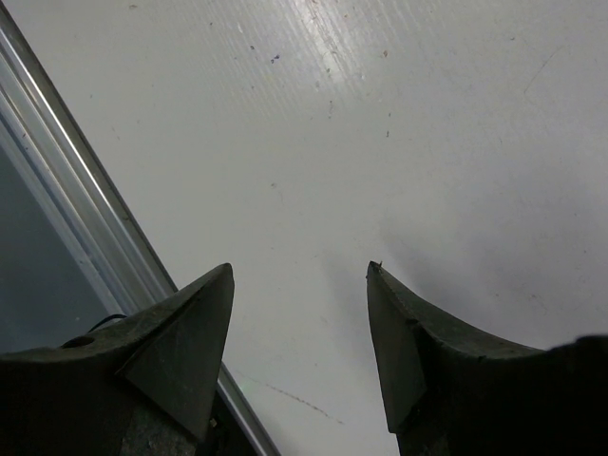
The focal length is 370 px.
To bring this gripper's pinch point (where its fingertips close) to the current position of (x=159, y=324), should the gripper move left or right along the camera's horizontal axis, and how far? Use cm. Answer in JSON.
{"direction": "left", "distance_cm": 3.0}

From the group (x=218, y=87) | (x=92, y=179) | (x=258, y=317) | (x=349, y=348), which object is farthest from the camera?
(x=92, y=179)

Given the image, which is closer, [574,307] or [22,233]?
[574,307]

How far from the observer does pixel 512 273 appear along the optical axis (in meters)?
0.197

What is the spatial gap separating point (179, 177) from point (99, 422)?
23.1 centimetres

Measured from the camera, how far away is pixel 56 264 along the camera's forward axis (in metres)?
0.379

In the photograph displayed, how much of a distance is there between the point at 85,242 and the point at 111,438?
1.086 feet

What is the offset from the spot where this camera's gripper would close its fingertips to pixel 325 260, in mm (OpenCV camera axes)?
(14, 4, 95)

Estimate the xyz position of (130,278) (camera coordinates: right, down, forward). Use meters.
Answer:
(-0.165, 0.048, 0.337)

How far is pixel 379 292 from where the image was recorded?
0.385ft

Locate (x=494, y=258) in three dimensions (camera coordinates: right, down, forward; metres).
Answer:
(0.098, 0.017, 0.199)

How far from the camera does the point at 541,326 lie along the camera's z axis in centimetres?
20.0

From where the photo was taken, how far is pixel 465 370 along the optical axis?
0.051 metres

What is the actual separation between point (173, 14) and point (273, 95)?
0.272 feet

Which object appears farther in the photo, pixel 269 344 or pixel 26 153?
pixel 26 153

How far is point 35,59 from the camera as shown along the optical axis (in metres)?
0.297

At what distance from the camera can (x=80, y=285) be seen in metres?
0.373

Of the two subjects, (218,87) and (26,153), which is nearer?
(218,87)

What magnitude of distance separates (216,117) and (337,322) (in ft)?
0.522

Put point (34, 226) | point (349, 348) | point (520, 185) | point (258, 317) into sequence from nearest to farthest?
1. point (520, 185)
2. point (349, 348)
3. point (258, 317)
4. point (34, 226)

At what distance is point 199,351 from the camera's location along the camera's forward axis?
0.346 ft

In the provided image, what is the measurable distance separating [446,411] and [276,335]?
0.238m

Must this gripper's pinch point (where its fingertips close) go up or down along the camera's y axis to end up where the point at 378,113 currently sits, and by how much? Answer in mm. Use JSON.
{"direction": "up", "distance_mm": 78}

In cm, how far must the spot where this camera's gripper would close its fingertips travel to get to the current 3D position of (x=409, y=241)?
9.1

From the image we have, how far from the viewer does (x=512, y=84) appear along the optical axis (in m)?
0.168

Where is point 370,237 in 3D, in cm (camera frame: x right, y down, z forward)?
(3.6, 0.7, 22.5)

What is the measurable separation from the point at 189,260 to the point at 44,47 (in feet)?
0.647
